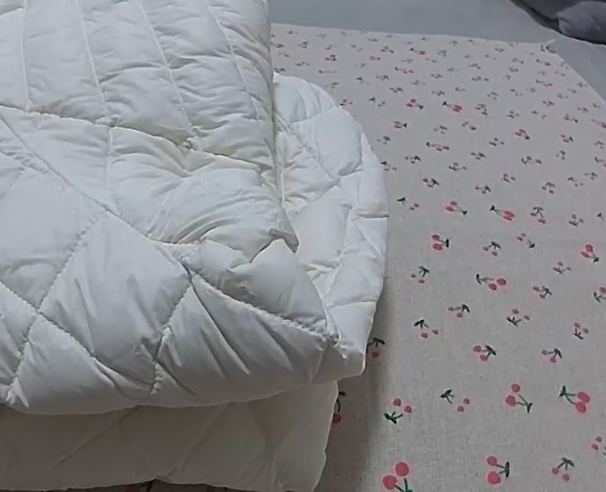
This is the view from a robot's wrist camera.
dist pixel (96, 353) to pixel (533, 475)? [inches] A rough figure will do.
Straight line: 7in.

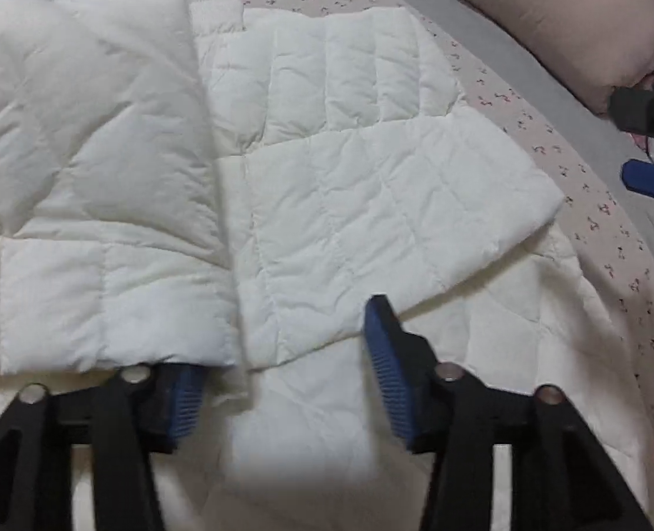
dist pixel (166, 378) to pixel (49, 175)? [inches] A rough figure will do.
Straight line: 3in.

